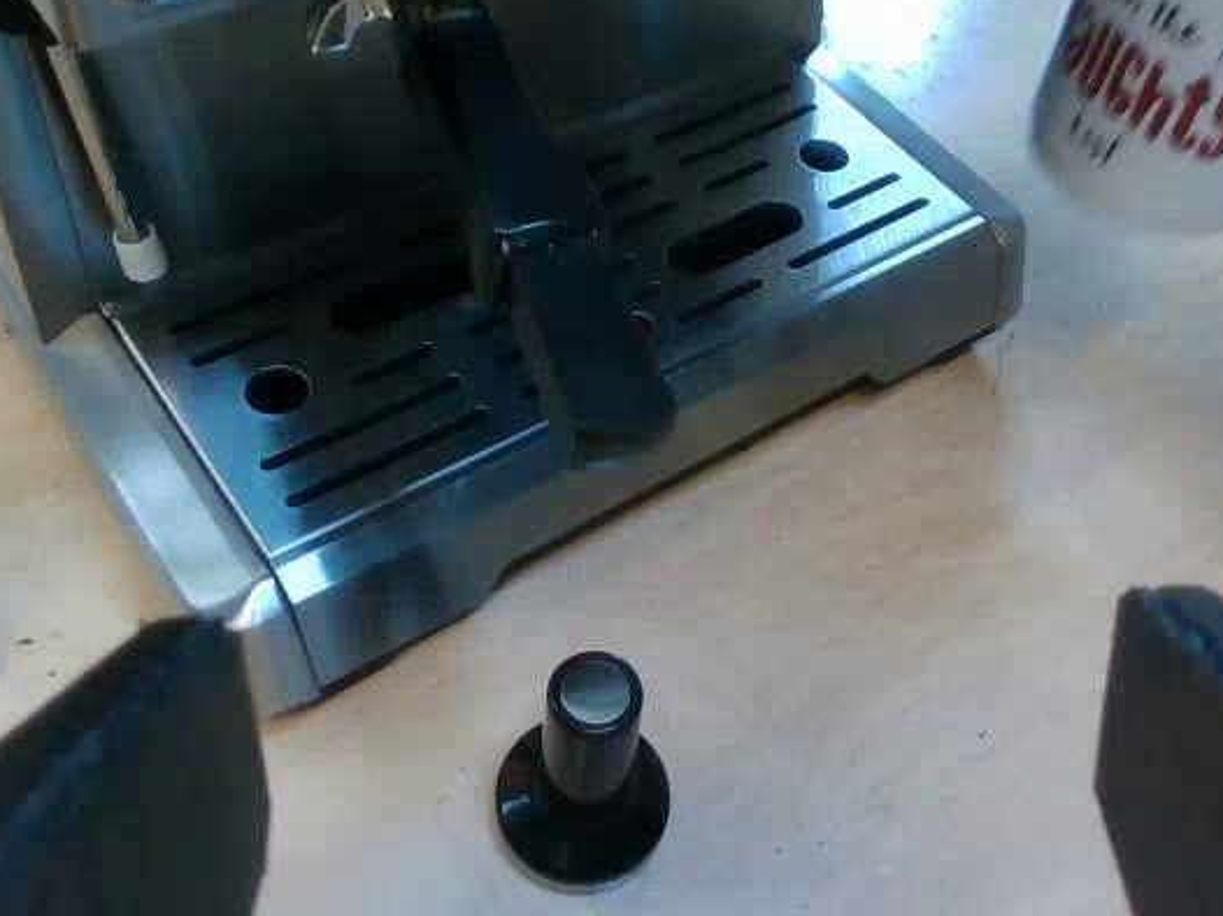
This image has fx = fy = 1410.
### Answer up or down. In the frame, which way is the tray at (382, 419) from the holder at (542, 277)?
Down

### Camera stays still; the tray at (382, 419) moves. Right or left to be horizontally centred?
Right

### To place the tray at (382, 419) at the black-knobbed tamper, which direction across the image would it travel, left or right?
Right

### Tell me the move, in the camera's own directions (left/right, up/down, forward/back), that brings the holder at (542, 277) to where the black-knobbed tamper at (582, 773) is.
Right by 0 cm, then down by 12 cm, then forward by 9 cm

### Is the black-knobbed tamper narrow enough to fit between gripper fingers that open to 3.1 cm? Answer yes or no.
No

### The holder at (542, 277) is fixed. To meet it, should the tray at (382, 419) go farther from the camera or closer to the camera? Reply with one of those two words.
Closer

